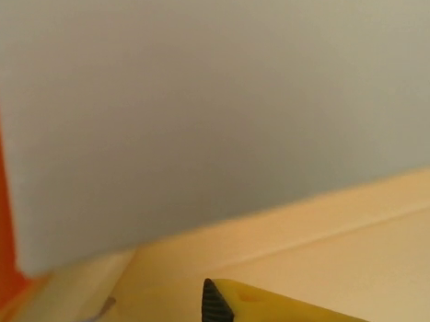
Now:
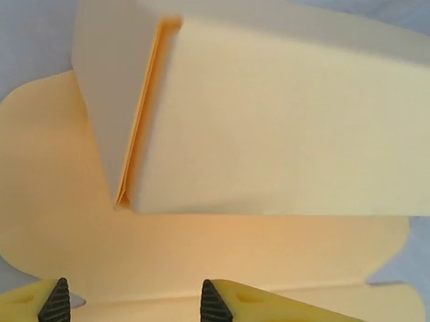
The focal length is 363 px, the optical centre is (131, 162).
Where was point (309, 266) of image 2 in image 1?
[373, 246]
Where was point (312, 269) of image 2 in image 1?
[378, 249]
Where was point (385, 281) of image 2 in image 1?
out of view
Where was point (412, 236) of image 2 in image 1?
out of view
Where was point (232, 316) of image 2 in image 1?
on the gripper
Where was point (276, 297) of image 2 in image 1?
on the gripper
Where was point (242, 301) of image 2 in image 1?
on the gripper
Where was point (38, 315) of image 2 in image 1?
on the gripper
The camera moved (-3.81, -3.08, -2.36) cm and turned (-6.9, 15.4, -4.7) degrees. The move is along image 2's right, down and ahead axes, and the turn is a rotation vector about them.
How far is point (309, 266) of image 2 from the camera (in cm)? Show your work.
Same point in image 1: (373, 246)
Lens distortion: small
Corrected for the turn = (373, 246) rotated by (6.9, -15.4, 4.7) degrees = (243, 207)
Shift in x = 243 - 309 = -66 px
Pixels from centre = 243 - 131 = 112 px
Depth = (focal length * move right - pixels from centre * move ahead) / shift = (363 * (-3.81) - 112 * (-2.36)) / (-66) = (-1383.03 - (-264.32)) / (-66) = -1118.71 / (-66) = 17.0 cm
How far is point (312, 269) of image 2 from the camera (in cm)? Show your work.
Same point in image 1: (378, 249)
Lens distortion: small
Corrected for the turn = (378, 249) rotated by (6.9, -15.4, 4.7) degrees = (246, 209)
Shift in x = 246 - 312 = -66 px
Pixels from centre = 246 - 131 = 115 px
Depth = (focal length * move right - pixels from centre * move ahead) / shift = (363 * (-3.81) - 115 * (-2.36)) / (-66) = (-1383.03 - (-271.4)) / (-66) = -1111.63 / (-66) = 16.8 cm
